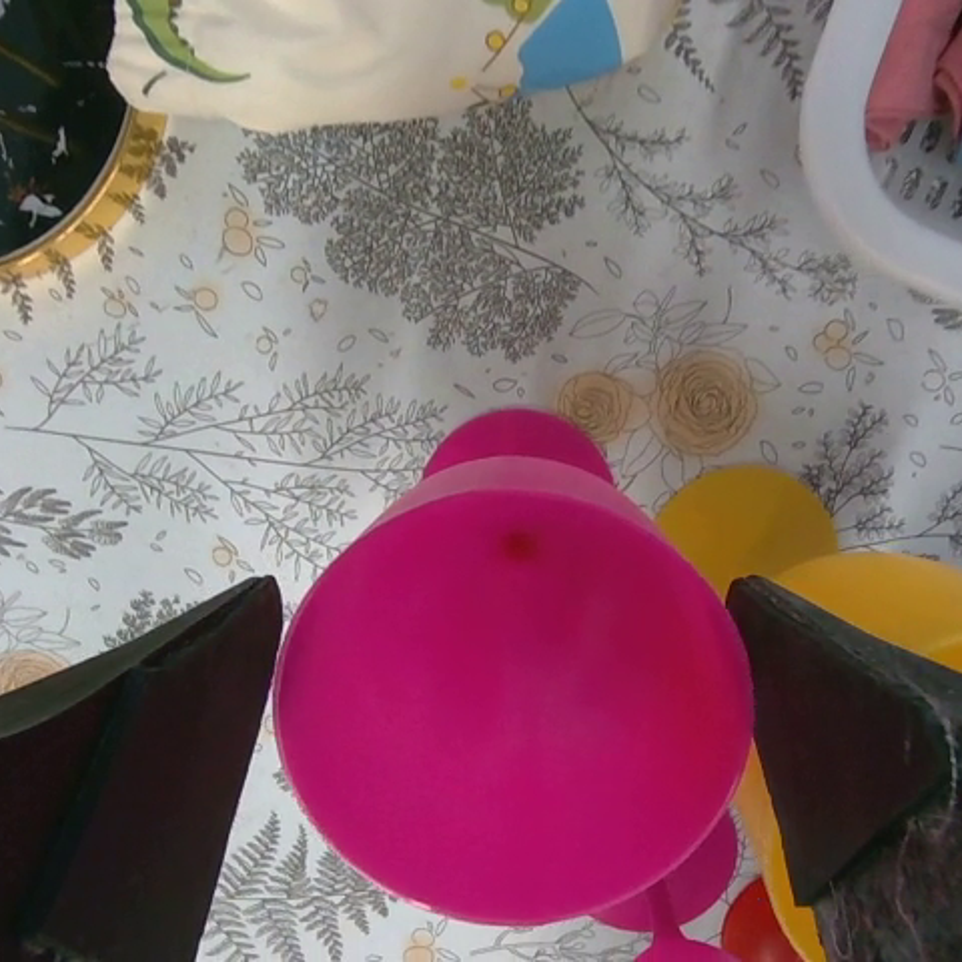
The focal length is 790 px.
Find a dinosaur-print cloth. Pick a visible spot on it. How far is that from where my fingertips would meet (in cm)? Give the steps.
Where the fingertips would meet: at (504, 588), depth: about 14.9 cm
Dinosaur-print cloth: at (267, 65), depth: about 21.6 cm
Forward = object depth - fingertip depth = 21.6 - 14.9 = 6.7 cm
Right of the fingertips: about -6.6 cm
Down from the fingertips: about -13.6 cm
Total distance = sqrt(forward^2 + right^2 + down^2) = sqrt(6.7^2 + (-6.6)^2 + (-13.6)^2) = 16.5 cm
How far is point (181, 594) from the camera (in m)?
0.304
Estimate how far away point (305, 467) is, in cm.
29.4
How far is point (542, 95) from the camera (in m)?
0.269
